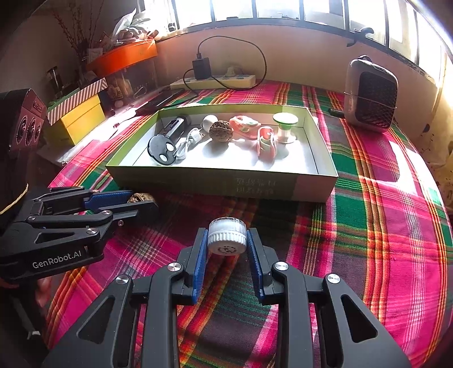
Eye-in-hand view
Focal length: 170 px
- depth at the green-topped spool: 21cm
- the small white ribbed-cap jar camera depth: 11cm
